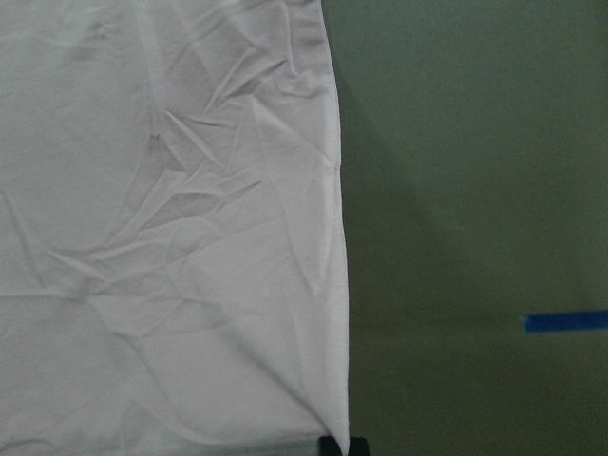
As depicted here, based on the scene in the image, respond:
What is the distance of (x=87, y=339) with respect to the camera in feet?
0.92

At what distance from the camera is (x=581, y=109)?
23.0 cm

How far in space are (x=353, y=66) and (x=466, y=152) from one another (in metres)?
0.08

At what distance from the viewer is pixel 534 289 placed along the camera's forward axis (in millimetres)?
237

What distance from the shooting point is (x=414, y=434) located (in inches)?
9.88

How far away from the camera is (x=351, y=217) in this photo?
25.3cm

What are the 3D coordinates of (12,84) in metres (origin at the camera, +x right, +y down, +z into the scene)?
(-0.193, -0.094, 0.289)

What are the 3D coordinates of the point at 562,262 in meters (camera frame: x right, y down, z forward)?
(0.137, 0.019, 0.234)

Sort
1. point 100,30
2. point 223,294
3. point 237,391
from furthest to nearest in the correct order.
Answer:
1. point 100,30
2. point 223,294
3. point 237,391

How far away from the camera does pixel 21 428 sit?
0.27 metres

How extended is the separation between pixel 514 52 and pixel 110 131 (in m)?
0.24

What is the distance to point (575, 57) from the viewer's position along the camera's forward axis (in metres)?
0.23

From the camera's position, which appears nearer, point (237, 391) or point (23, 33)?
point (237, 391)

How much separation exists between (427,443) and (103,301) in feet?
0.70

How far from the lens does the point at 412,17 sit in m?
0.24

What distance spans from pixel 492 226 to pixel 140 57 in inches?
9.16

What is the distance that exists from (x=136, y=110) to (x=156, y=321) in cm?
13.1

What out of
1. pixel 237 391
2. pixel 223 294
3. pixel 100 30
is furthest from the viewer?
pixel 100 30

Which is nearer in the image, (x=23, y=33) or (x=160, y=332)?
(x=160, y=332)

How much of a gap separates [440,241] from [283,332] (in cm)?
10.0

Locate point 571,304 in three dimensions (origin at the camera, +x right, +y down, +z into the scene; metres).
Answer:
(0.142, 0.042, 0.234)

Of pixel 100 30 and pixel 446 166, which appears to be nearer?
pixel 446 166

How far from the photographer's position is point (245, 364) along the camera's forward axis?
0.24m
